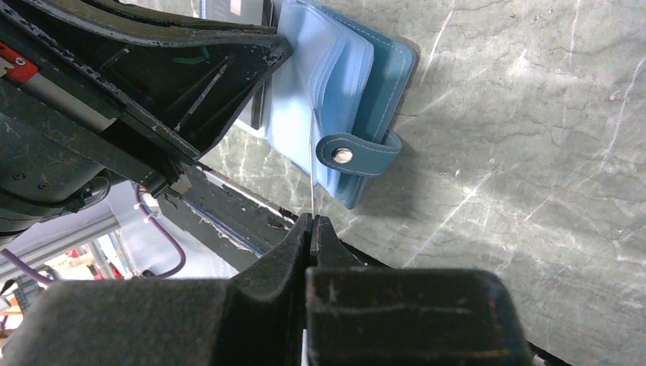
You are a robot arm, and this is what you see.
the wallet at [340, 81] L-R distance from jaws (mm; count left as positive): -11
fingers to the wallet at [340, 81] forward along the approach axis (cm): 6
